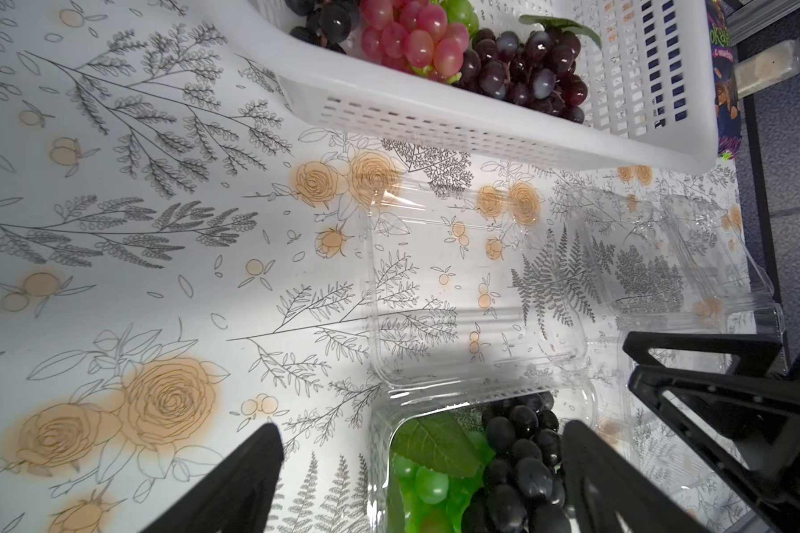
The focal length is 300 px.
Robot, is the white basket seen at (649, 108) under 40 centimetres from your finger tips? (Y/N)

Y

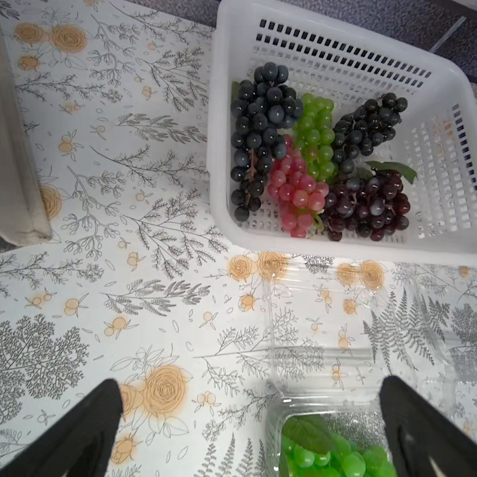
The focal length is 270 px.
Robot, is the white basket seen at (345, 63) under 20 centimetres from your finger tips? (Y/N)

N

